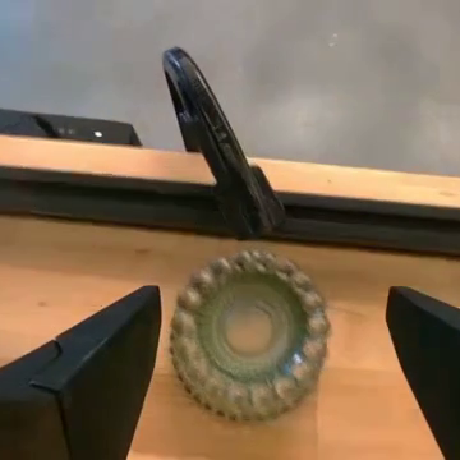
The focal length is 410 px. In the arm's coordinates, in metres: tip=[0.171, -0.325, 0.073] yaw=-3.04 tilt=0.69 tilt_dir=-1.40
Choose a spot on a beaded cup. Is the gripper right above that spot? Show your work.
Beaded cup: at (251, 334)
Where the gripper would land: (276, 330)
Offset right in the picture ≈ -0.011 m
Offset up in the picture ≈ -0.002 m
Picture right, in the arm's axes = (cos(yaw), sin(yaw)) = (cos(-3.04), sin(-3.04)) = (-0.995, -0.101)
Picture up, in the arm's axes = (-sin(yaw), cos(yaw)) = (0.101, -0.995)
Move = offset right * picture right + offset up * picture up = -0.011 * (-0.995, -0.101) + (-0.002) * (0.101, -0.995) = (0.011, 0.003) m
Goal = tip + move = (0.171, -0.325) + (0.011, 0.003) = (0.182, -0.322) m
Length of the move = sqrt(0.011^2 + 0.003^2) = 0.011 m
Lined up (within 0.02 m)? 0.011 < 0.02, so yes
